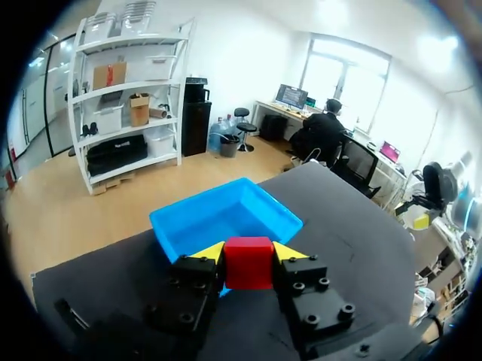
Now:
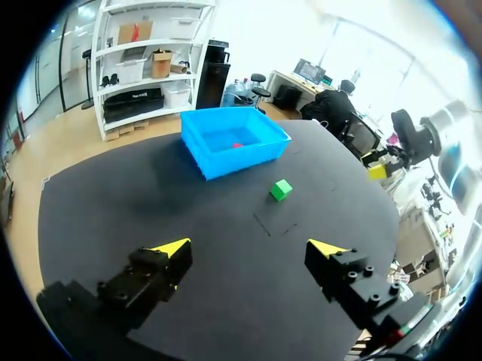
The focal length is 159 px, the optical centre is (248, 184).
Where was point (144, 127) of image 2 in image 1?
[131, 179]
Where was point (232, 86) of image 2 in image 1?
[216, 125]
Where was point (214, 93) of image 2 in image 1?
[198, 135]
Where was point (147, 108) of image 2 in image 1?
[131, 159]
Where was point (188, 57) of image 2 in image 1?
[167, 99]
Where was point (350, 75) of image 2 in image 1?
[332, 92]
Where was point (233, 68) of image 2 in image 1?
[214, 105]
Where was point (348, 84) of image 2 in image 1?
[334, 103]
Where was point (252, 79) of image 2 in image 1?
[236, 114]
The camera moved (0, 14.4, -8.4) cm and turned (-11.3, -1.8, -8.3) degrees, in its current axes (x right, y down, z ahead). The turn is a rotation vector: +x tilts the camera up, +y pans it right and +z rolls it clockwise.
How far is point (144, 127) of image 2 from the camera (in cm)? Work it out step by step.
Same point in image 1: (131, 179)
Lens distortion: too large to triangulate
Depth ≈ 140.0 cm
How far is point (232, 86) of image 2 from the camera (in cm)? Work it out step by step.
Same point in image 1: (216, 125)
Lens distortion: too large to triangulate
Depth ≈ 189.2 cm
